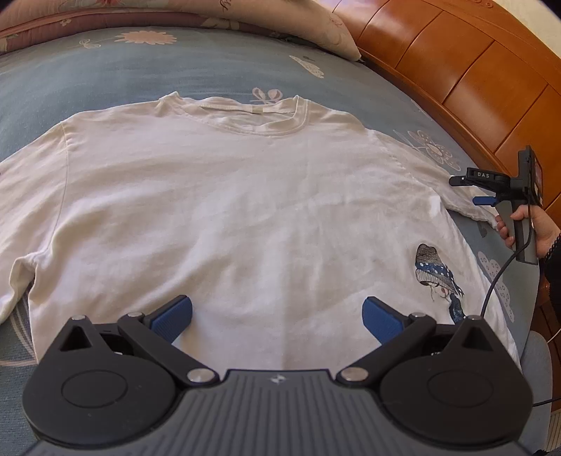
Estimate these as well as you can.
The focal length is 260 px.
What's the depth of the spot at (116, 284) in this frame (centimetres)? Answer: About 13.2 centimetres from the camera.
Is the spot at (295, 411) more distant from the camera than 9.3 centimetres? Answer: No
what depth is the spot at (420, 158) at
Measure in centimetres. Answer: 41.4 centimetres, roughly.
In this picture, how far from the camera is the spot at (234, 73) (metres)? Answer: About 0.370 metres from the camera.
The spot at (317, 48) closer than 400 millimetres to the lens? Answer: No
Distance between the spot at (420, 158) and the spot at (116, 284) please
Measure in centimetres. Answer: Looks like 48.8 centimetres.
